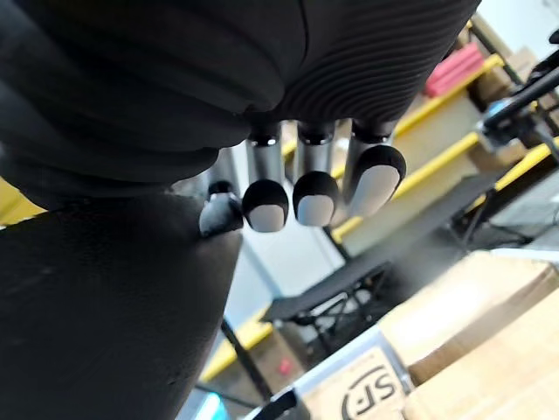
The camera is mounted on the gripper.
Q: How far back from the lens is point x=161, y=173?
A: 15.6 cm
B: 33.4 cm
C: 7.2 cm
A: C
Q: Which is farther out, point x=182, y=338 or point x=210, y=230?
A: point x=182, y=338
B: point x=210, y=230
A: B
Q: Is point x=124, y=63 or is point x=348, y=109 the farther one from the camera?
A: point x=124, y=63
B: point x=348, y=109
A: B
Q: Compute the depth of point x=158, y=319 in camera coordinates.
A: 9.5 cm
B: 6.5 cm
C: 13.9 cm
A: B
